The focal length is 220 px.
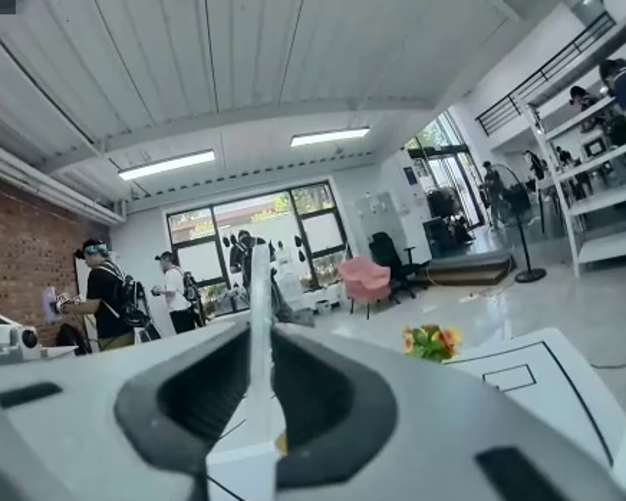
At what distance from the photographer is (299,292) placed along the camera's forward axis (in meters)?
3.65

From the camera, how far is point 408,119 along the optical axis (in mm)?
3423

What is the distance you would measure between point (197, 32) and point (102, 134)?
1582 mm

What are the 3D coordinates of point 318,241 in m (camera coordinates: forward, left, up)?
(4.480, -0.106, 0.171)

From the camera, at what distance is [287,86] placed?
1.98m

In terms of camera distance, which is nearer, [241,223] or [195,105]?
[195,105]

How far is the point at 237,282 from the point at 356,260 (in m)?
2.20

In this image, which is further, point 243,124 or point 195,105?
point 243,124

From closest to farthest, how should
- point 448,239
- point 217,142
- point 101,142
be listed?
point 101,142, point 217,142, point 448,239

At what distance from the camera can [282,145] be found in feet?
10.56

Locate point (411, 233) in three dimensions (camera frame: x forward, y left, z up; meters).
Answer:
(4.423, -2.030, 0.317)

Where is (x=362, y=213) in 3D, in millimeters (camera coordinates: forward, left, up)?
(4114, -950, 690)

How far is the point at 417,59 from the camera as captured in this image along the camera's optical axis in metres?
2.00

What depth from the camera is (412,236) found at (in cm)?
440.9

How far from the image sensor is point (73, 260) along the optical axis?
195.8 cm

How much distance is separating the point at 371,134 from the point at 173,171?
142.06 inches

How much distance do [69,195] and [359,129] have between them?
4033 millimetres

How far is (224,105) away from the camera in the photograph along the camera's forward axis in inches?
75.57

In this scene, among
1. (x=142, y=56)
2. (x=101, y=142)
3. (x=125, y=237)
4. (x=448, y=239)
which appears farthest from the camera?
(x=448, y=239)

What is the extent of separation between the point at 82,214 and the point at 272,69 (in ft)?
11.37

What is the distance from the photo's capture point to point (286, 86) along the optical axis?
1.97 m

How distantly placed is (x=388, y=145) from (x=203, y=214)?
13.318ft
